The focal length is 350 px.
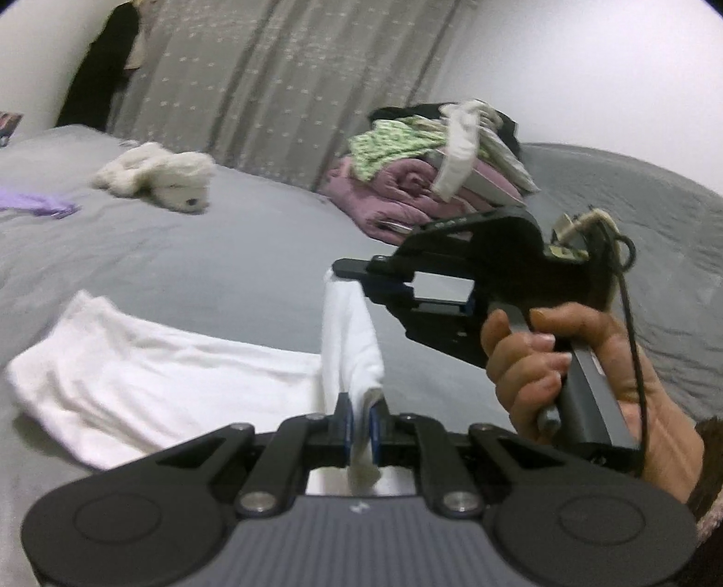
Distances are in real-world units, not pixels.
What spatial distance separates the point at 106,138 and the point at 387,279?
161.9cm

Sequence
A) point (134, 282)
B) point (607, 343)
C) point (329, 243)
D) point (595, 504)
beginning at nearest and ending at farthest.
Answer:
point (595, 504) < point (607, 343) < point (134, 282) < point (329, 243)

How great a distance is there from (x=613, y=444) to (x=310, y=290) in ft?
1.393

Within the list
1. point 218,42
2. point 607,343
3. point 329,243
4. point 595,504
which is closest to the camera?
point 595,504

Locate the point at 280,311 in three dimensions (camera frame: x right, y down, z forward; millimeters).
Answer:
(-93, 20, 394)

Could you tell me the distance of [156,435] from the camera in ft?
0.521

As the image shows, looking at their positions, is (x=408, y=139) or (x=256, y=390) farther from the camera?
(x=408, y=139)

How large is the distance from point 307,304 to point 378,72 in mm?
2344

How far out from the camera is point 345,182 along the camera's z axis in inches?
54.62

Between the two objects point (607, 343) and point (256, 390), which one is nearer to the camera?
point (607, 343)

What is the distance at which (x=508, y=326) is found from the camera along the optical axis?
18.8cm

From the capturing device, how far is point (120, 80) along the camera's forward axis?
5.207ft

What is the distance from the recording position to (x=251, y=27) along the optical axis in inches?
68.54

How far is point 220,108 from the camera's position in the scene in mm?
1957

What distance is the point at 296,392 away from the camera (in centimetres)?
26.0

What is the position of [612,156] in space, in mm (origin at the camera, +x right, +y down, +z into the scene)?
(861, -493, 909)

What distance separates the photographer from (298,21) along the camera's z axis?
5.972 ft

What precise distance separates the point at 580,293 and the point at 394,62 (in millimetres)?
2558

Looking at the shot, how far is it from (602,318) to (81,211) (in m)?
0.639

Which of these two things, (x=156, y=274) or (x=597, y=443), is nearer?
(x=597, y=443)

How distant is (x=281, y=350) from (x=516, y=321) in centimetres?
20.1

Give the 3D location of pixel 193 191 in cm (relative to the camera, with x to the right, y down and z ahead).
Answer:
(-32.2, -20.3, 60.3)

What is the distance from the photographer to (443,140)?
3.544 feet
